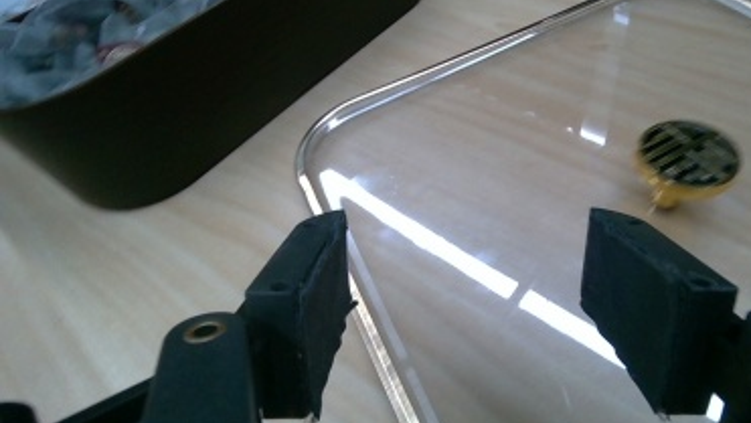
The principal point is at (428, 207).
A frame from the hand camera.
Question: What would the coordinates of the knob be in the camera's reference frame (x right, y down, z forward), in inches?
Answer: (3.5, -0.7, 5.8)

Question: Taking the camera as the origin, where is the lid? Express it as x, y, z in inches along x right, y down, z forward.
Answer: (2.4, -0.7, 7.4)

